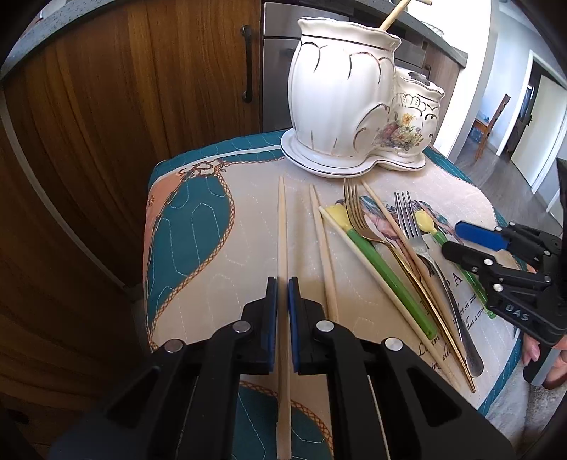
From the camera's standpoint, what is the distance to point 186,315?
12.2 cm

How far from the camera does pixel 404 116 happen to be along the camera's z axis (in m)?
0.158

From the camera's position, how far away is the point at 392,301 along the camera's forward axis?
13.5cm

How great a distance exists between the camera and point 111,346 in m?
0.318

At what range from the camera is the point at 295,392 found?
9.9 centimetres

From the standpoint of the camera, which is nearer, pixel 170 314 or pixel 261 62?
pixel 170 314

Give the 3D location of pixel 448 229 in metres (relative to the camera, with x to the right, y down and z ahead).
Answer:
(0.176, -0.003, 0.180)

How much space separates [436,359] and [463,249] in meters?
0.092

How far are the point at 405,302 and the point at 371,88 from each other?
0.517 ft

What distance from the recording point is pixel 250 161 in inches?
8.55

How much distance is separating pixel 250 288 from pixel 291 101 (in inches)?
6.11

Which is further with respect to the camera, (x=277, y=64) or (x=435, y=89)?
(x=277, y=64)

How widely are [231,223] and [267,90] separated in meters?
0.323

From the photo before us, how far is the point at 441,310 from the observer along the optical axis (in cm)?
12.8

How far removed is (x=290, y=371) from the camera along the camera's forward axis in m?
0.104

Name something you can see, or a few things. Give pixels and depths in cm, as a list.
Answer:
- quilted cloth (198, 226): 16.4 cm

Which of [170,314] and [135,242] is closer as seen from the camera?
[170,314]

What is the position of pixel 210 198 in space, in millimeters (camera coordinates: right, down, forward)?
(-61, -29, 181)
